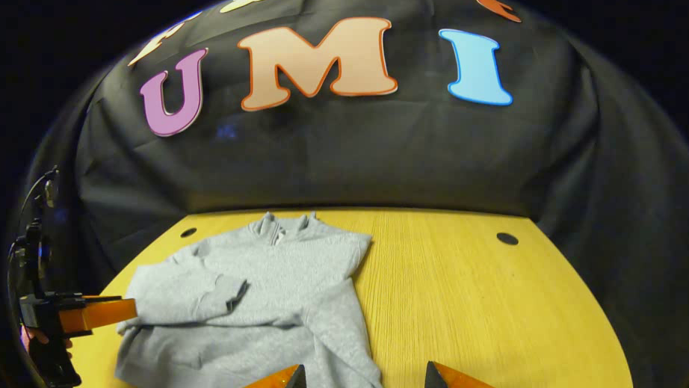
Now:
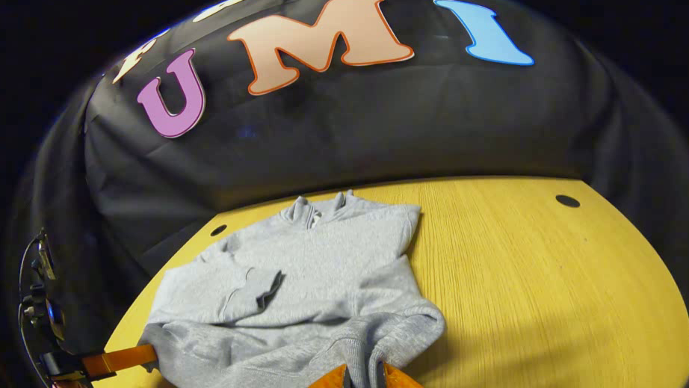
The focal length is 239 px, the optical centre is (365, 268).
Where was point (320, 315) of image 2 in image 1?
[278, 320]
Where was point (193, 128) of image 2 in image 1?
[184, 130]
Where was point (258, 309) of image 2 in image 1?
[227, 311]
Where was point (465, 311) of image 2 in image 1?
[393, 328]
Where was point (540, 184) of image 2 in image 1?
[486, 221]
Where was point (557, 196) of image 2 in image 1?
[498, 234]
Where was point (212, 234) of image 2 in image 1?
[182, 235]
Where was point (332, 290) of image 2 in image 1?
[289, 301]
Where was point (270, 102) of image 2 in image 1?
[259, 118]
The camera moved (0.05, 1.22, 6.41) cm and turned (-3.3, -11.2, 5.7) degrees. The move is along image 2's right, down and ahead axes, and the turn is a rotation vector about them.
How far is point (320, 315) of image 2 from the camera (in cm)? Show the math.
In image 1: (278, 320)
Lens distortion: too large to triangulate
Estimated depth ≈ 23.0 cm
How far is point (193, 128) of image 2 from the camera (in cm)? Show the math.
In image 1: (184, 130)
Lens distortion: too large to triangulate
Estimated depth ≈ 40.4 cm
